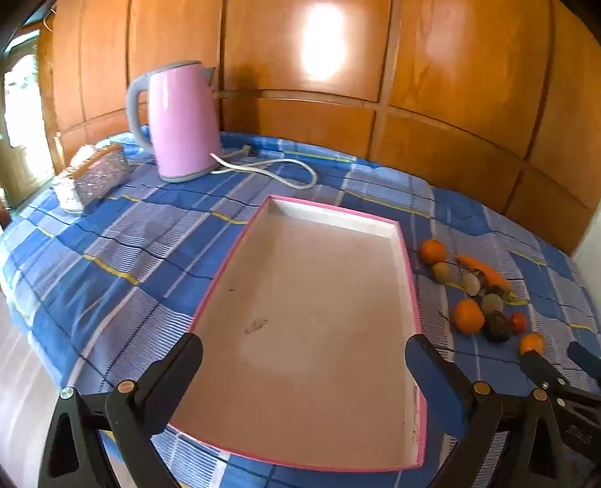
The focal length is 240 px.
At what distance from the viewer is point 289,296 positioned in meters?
0.238

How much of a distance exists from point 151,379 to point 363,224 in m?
0.308

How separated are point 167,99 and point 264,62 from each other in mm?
239

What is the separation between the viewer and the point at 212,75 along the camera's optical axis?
14.09 inches

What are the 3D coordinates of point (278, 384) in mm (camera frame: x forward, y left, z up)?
(167, 17, -109)

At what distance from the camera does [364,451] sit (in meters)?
0.125

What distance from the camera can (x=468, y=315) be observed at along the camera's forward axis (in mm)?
205

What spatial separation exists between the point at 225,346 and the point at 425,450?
0.194 meters

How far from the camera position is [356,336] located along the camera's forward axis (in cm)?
20.7

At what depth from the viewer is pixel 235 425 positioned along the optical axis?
0.446 ft

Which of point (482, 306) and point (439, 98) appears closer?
point (482, 306)

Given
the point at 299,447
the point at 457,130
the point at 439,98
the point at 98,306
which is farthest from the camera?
the point at 457,130

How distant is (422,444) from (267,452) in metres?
0.109

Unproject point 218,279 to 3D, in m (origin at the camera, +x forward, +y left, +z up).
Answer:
(0.210, 0.074, -0.031)

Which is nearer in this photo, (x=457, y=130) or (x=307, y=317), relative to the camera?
(x=307, y=317)

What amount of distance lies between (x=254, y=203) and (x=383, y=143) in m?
0.322

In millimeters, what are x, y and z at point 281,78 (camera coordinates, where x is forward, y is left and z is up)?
(454, 42, 372)

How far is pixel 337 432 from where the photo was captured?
138mm

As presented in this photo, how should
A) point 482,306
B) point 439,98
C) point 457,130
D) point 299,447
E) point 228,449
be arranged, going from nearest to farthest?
point 228,449, point 299,447, point 482,306, point 439,98, point 457,130

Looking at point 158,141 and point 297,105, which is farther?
point 297,105

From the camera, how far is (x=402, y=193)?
42.6 centimetres

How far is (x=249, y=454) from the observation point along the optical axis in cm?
10.2

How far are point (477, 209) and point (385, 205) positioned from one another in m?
0.239
